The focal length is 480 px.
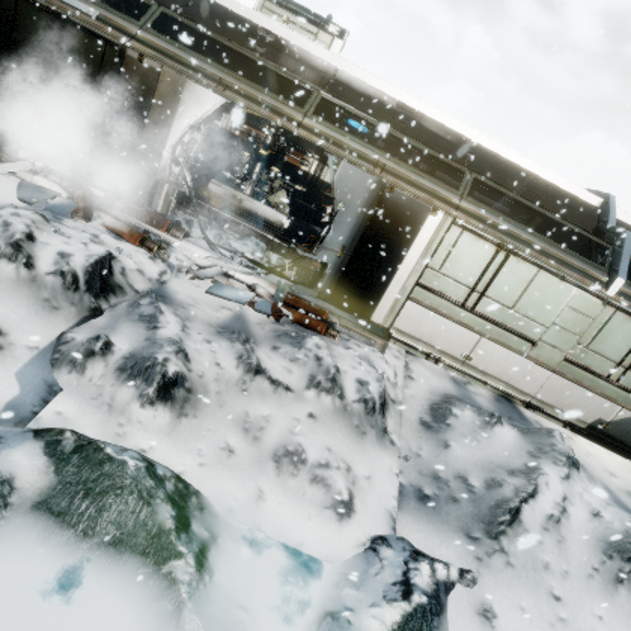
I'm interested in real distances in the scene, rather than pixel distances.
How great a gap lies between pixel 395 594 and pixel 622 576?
162 inches

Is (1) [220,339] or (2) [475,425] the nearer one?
(1) [220,339]

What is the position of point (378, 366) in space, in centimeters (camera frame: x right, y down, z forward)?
(121, 102, 922)

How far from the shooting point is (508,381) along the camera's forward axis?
10783mm

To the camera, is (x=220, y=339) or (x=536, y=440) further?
(x=536, y=440)

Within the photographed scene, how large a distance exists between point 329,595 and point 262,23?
12118mm

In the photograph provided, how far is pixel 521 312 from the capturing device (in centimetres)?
1027

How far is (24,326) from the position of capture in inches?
248

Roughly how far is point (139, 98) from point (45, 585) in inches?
351

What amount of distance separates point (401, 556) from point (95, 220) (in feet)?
25.7

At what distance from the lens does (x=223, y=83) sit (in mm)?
9936

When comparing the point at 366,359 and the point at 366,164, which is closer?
the point at 366,359

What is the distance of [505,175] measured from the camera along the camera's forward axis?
38.6 ft

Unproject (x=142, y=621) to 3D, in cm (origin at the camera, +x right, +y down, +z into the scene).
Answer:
(-161, 284, 420)

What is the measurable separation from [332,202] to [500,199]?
5.83m

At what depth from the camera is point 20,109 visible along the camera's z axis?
10048 mm

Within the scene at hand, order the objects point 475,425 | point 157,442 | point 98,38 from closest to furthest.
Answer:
point 157,442 → point 475,425 → point 98,38

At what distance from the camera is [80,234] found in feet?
26.0

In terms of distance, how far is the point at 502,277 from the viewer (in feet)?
33.1

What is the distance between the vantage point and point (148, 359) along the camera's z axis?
6.19 meters

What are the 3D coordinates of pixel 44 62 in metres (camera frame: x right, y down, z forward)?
(-5.25, -4.83, 9.73)

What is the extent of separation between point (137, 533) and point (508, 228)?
9.02 metres

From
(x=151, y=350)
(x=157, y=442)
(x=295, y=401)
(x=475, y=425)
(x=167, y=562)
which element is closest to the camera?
(x=167, y=562)
